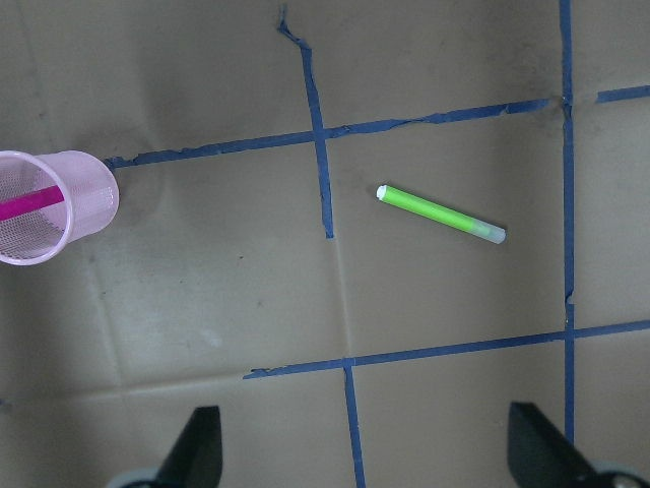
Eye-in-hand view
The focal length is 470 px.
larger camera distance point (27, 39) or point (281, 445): Point (281, 445).
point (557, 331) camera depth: 0.50 m.
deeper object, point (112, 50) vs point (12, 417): Point (12, 417).
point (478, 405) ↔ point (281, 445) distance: 0.22 m.
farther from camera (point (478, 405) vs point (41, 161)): Point (478, 405).
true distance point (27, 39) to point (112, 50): 0.08 m.
